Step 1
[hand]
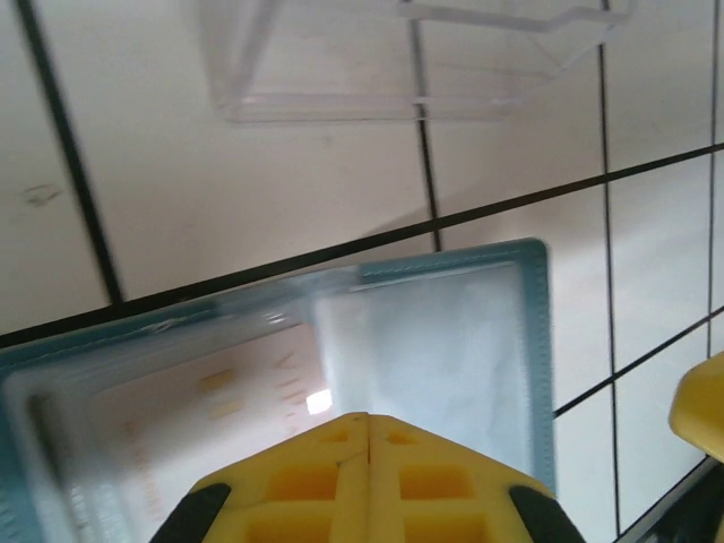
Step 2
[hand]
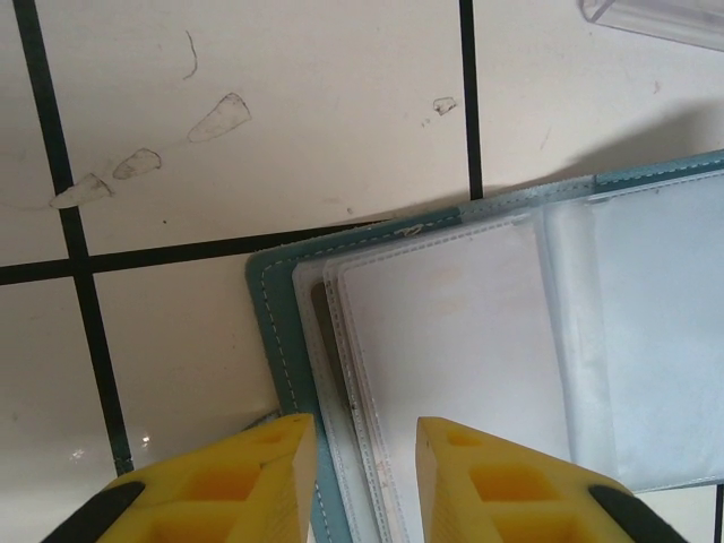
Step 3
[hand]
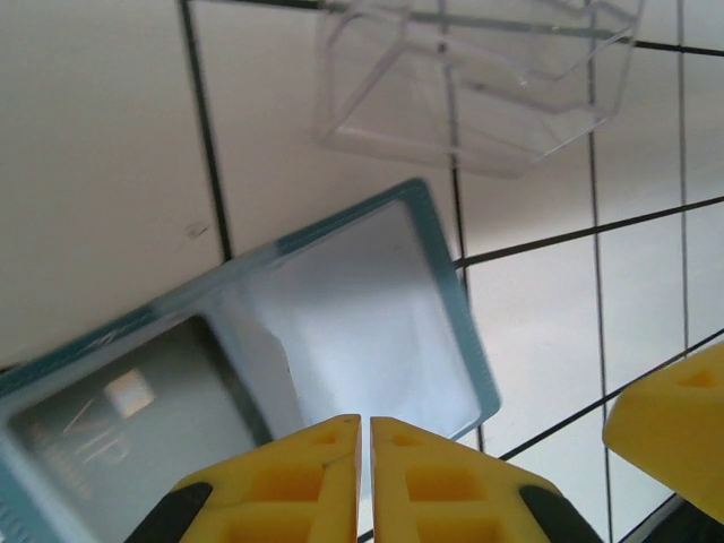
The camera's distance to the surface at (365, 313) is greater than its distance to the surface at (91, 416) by 5 cm.
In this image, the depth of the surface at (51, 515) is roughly 12 cm.
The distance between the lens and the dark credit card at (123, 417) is 13 cm.
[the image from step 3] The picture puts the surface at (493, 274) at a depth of 21 cm.
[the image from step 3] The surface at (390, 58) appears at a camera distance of 17 cm.
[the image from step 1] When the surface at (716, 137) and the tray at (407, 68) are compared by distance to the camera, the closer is the tray at (407, 68).
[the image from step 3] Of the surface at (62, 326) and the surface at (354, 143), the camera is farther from the surface at (354, 143).
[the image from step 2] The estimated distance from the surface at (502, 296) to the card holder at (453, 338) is 2 cm.
